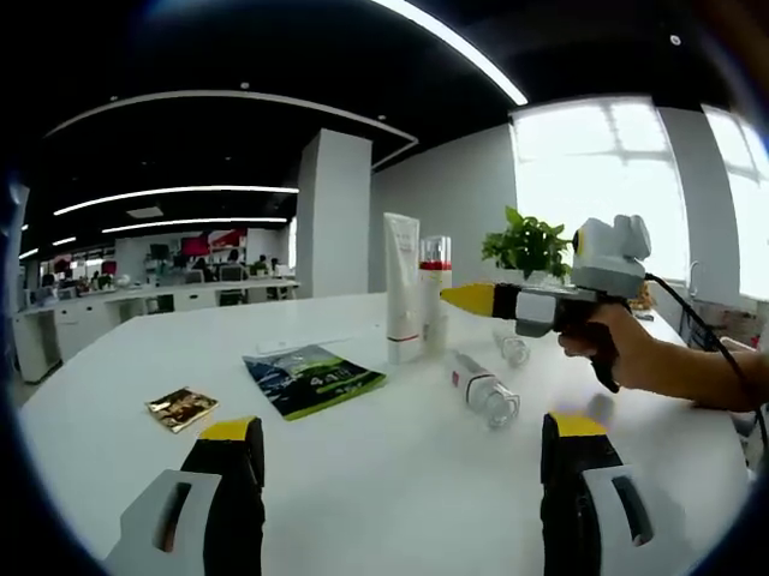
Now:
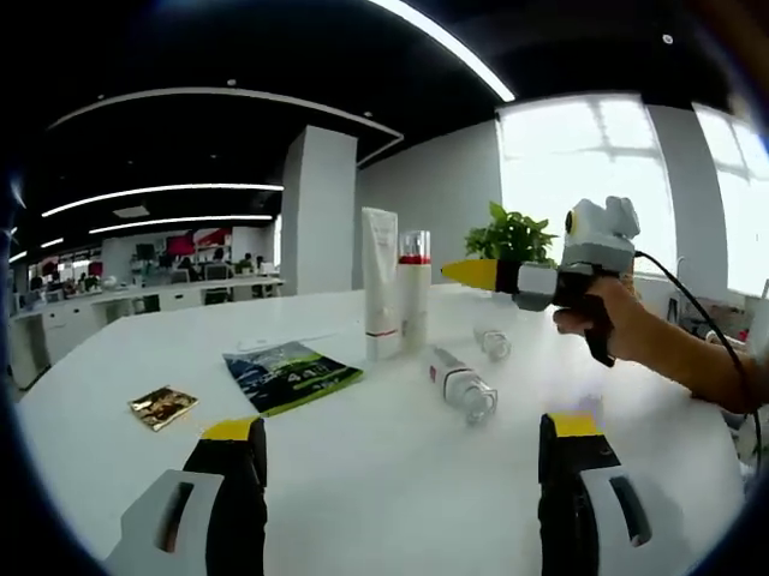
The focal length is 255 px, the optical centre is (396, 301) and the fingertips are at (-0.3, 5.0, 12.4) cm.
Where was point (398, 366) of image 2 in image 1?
[420, 370]
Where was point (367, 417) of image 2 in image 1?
[391, 420]
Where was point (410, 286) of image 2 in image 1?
[431, 291]
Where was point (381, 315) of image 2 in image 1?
[404, 319]
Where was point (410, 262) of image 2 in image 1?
[431, 267]
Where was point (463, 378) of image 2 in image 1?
[486, 384]
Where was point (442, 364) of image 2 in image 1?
[465, 369]
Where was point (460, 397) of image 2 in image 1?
[483, 402]
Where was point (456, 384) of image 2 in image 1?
[479, 390]
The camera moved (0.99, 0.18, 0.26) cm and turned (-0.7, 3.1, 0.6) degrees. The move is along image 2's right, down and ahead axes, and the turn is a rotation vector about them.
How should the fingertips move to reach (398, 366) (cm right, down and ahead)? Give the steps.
Same point in image 1: (420, 370)
Lens distortion: small
Corrected for the turn = (420, 370) rotated by (0.7, -3.1, -0.6) degrees = (407, 366)
Parallax in x = 407 − 398 = 9 px, too small to triangulate
Depth by eye ≈ 29.7 cm
Right of the camera = (x − centre x) × depth / focal length = (398 − 396) × 29.7 / 255 = 0.2 cm
Down from the camera = (y − centre y) × depth / focal length = (366 − 301) × 29.7 / 255 = 7.6 cm
Offset = (right, down, depth) − fingertips = (0.2, 7.6, 29.7) − (-0.3, 5.0, 12.4) = (0.5, 2.6, 17.3) cm
Is that point where the fingertips would close? no
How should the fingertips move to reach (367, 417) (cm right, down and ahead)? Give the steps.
Same point in image 1: (391, 420)
Lens distortion: too large to triangulate
Depth by eye ≈ 19.1 cm
Right of the camera ≈ -2.4 cm
Down from the camera ≈ 9.3 cm
Offset = (right, down, depth) − fingertips = (-2.4, 9.3, 19.1) − (-0.3, 5.0, 12.4) = (-2.1, 4.3, 6.7) cm
Is that point where the fingertips would close? no
